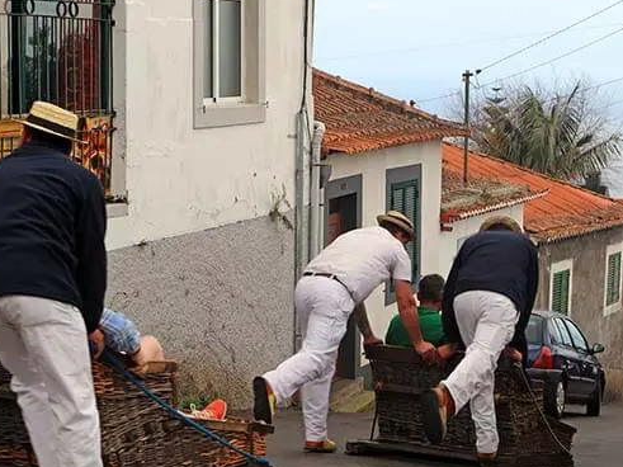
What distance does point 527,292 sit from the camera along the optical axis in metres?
10.3

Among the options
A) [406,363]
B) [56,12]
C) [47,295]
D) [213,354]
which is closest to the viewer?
[47,295]

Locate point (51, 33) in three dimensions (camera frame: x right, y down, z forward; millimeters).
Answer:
(-2321, -1785, 13187)

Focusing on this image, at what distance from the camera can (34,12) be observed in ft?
42.3

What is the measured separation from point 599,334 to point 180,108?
71.3 feet

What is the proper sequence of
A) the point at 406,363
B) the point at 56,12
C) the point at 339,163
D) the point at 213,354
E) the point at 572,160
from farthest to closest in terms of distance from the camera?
the point at 572,160
the point at 339,163
the point at 213,354
the point at 56,12
the point at 406,363

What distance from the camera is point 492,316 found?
10007 millimetres

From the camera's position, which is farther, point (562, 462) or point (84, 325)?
point (562, 462)

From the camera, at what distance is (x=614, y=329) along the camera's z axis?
3599 cm

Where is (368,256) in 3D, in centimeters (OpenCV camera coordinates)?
(39, 16, 1039)

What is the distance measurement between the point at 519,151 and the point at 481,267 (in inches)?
1573

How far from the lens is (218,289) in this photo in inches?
630

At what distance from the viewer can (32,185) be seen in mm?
6014

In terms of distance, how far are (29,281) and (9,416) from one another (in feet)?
3.20

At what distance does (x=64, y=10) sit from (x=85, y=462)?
26.2 feet

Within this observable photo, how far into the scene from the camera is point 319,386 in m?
10.4

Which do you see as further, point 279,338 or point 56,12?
point 279,338

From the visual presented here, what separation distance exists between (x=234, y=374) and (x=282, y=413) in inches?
28.4

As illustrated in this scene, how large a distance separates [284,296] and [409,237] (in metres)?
6.92

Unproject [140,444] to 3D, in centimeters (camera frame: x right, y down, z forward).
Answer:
(-79, 97, 684)

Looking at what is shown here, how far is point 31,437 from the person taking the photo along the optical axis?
6.26 m

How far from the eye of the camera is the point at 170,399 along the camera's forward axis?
7.04 m

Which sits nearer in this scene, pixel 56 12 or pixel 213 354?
pixel 56 12
